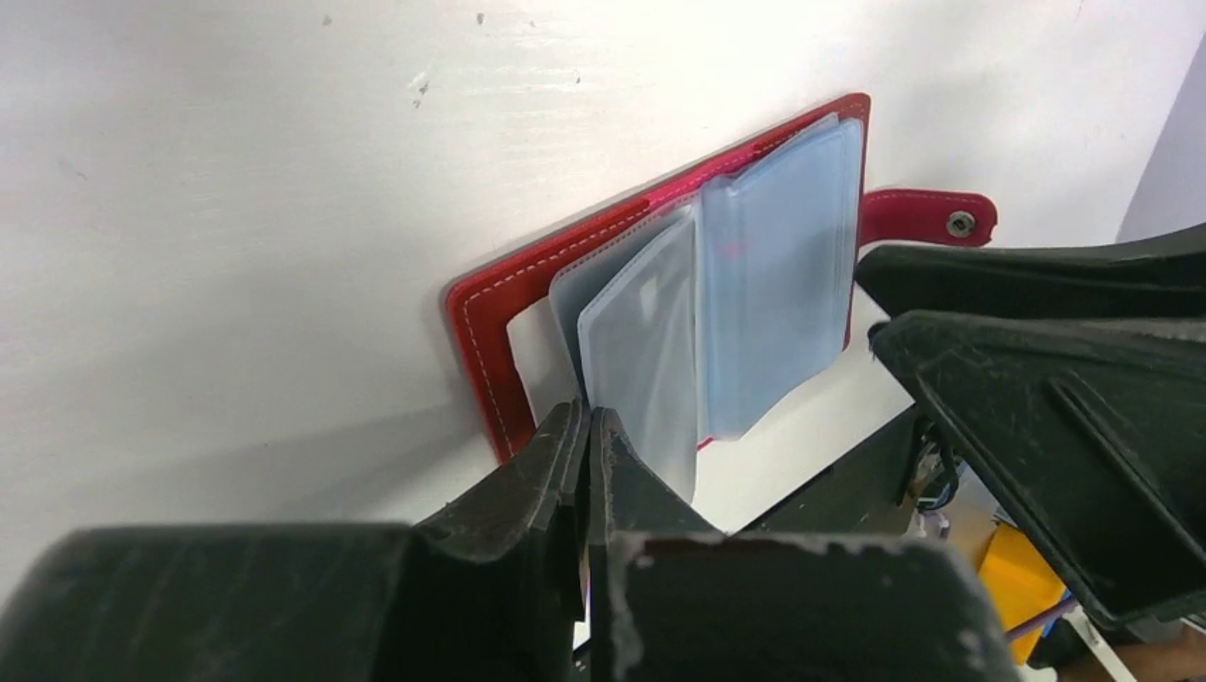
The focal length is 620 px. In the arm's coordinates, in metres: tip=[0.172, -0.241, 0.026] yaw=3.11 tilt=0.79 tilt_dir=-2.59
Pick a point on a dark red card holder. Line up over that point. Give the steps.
Dark red card holder: at (495, 291)
Spot straight below the gripper: (552, 388)
Gap right in the picture ≈ -0.014 m
Gap up in the picture ≈ 0.031 m
Picture right, in the arm's axes = (cos(yaw), sin(yaw)) = (cos(3.11), sin(3.11)) = (-1.000, 0.032)
Picture up, in the arm's axes = (-sin(yaw), cos(yaw)) = (-0.032, -1.000)
Move = gap right · picture right + gap up · picture up = -0.014 · (-1.000, 0.032) + 0.031 · (-0.032, -1.000) = (0.013, -0.031) m
Goal = tip + move = (0.172, -0.241) + (0.013, -0.031) = (0.185, -0.272) m
Distance to move = √(0.013² + (-0.031)²) = 0.034 m
Lined up already (within 0.02 m)? 0.034 ≥ 0.02, so no
